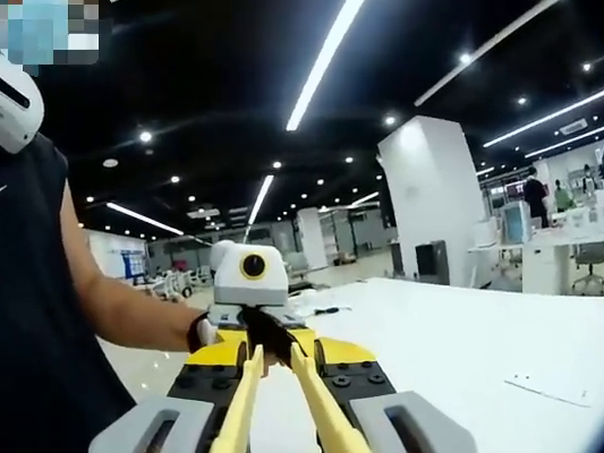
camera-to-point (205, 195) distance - 4.7 m
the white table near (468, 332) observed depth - 0.6 m
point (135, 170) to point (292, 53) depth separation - 1.3 m
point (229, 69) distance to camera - 1.9 m
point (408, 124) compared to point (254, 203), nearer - point (408, 124)
